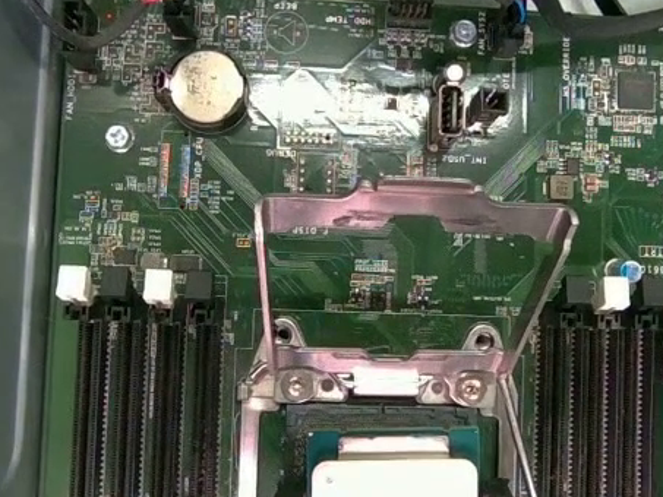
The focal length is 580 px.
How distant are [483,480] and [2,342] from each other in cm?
12.7

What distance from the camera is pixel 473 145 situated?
164mm

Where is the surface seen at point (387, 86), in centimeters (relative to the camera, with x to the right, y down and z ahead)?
(1.6, -4.6, 16.5)

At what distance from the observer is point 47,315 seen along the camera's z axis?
157 millimetres

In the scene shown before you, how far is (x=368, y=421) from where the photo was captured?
15.2 cm

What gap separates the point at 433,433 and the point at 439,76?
3.79 inches

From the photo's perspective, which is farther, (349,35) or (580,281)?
(349,35)

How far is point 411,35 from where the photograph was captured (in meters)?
0.166

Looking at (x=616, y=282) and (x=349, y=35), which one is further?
(x=349, y=35)

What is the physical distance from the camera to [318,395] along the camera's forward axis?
6.03 inches

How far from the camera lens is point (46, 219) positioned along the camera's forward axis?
158 mm

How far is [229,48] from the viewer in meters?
0.165

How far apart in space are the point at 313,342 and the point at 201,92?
74mm

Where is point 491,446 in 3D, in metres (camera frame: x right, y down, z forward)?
(0.044, 0.055, 0.158)

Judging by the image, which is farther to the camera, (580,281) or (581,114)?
(581,114)

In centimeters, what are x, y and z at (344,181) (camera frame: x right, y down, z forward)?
(0.4, -1.8, 16.3)

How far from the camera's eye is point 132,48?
0.164 meters

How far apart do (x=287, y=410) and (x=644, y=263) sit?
0.109 meters

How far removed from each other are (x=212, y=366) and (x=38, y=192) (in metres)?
0.065

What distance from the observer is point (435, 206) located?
0.161 metres

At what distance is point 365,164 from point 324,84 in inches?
1.00
